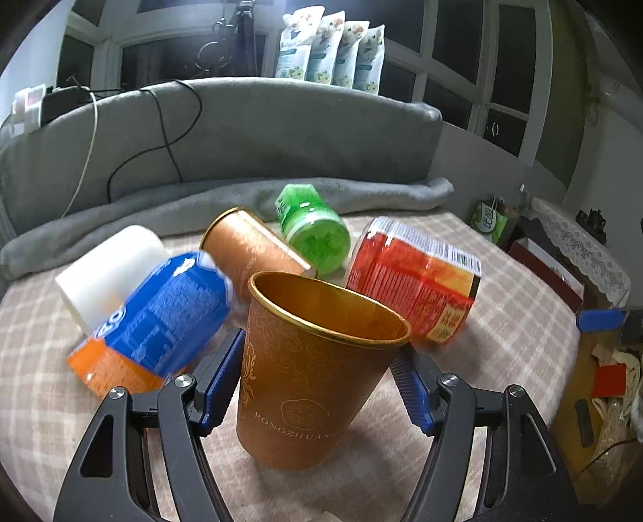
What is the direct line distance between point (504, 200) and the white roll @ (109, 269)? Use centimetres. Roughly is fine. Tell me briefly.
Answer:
109cm or so.
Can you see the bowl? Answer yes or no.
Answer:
no
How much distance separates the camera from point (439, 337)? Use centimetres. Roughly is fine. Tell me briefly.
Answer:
Approximately 17cm.
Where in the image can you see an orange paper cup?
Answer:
(306, 370)
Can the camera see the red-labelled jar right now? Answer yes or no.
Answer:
yes
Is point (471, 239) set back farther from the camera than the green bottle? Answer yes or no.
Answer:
yes
